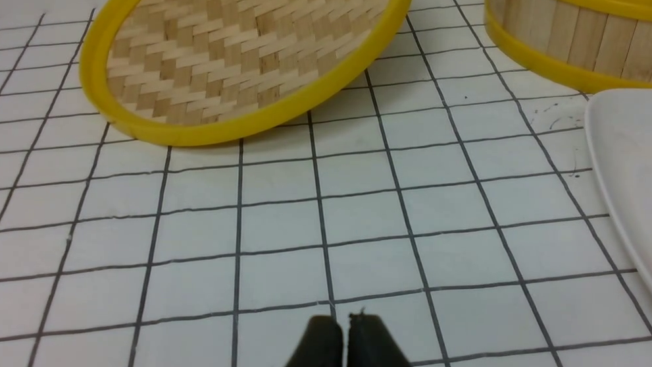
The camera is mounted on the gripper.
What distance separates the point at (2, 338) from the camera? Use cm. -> 27.3 centimeters.
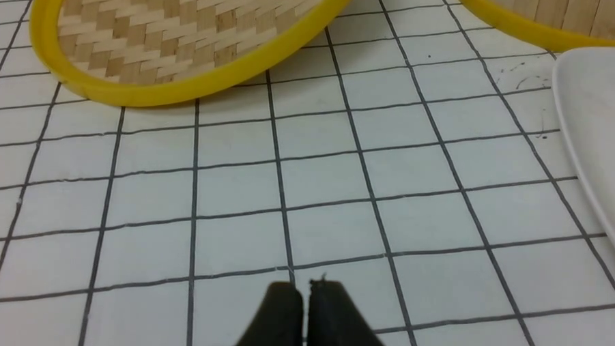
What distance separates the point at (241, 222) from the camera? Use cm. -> 30.9 centimeters.
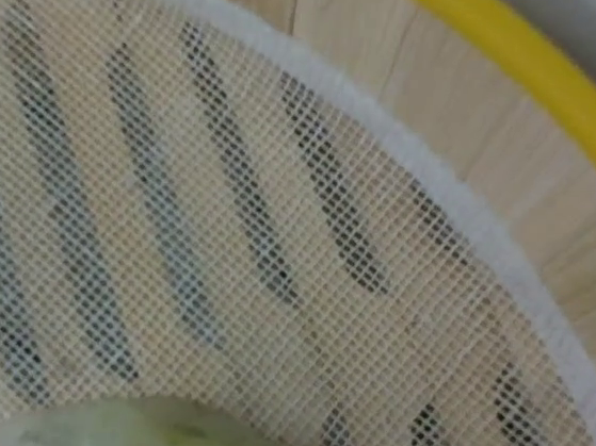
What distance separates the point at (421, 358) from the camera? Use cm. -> 14.0 centimeters.
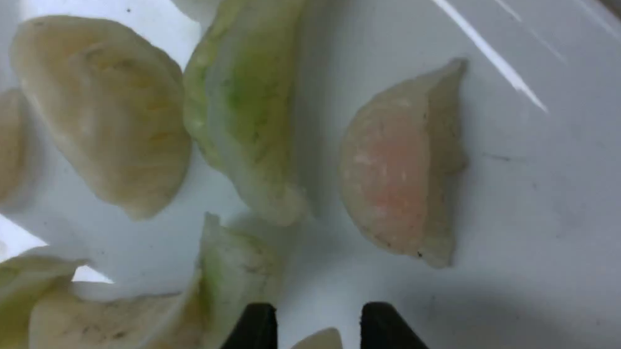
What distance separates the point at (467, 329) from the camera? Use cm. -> 13.8 centimeters.
